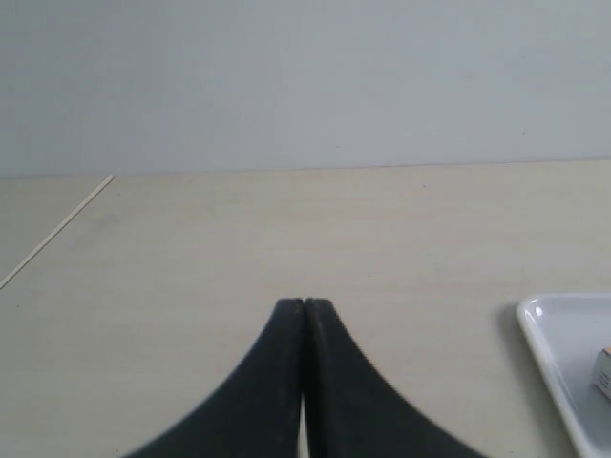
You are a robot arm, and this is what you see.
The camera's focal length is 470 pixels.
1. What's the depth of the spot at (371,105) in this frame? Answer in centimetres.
63.9 centimetres
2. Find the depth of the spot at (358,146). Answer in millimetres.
677 millimetres
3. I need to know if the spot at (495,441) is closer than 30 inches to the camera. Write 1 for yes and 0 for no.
1
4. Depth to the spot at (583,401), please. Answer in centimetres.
31.8 centimetres
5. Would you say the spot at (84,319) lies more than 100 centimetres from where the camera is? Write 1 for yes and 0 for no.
0
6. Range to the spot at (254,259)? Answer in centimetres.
50.6 centimetres
